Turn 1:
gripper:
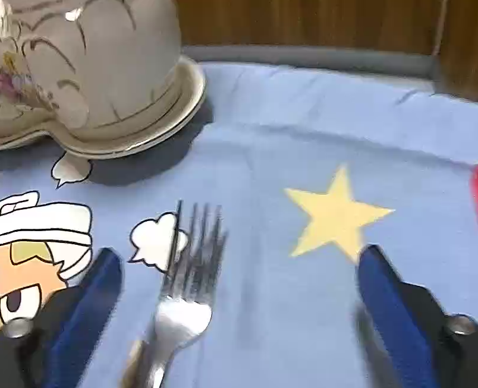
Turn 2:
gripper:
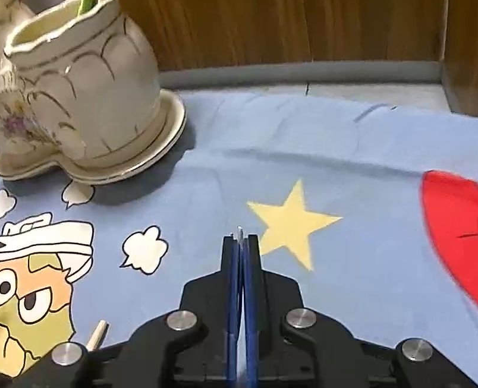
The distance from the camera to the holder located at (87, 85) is 18.4 centimetres.
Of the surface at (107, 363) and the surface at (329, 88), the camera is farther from the surface at (329, 88).
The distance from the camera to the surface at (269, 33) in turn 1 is 102.1 centimetres.
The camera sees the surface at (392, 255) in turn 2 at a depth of 17.1 centimetres.
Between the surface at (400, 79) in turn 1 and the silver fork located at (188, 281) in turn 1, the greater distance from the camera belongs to the surface at (400, 79) in turn 1.
